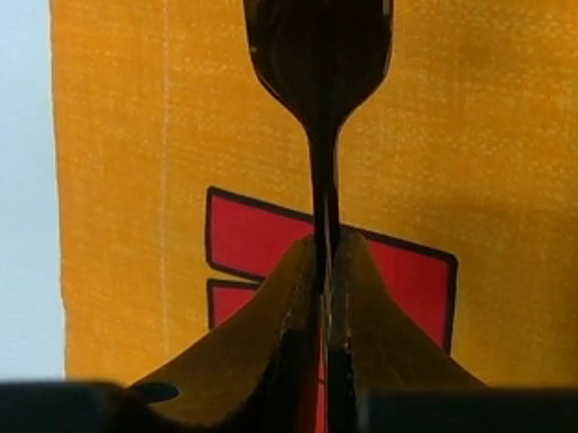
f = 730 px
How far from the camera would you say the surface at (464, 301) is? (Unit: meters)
0.179
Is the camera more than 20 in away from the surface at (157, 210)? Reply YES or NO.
NO
